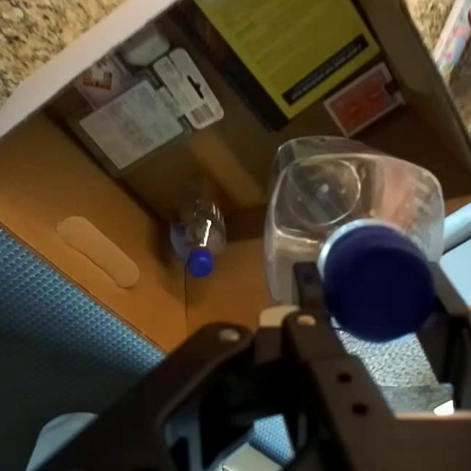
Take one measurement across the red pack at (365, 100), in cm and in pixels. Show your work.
True size ≈ 6.5 cm
Edge pixels: (352, 80), (378, 120)
Size in pixels = √((378 − 352)² + (120 − 80)²) = 48 px
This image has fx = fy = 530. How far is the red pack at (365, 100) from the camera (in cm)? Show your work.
Depth = focal length × true size ÷ size in pixels = 530 × 6.5 ÷ 48 = 71.8 cm
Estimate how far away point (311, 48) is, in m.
0.629
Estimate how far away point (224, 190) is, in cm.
76.6
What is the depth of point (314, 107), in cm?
70.4
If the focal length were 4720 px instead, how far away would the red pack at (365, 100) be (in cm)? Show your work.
Depth = focal length × true size ÷ size in pixels = 4720 × 6.5 ÷ 48 = 639.2 cm
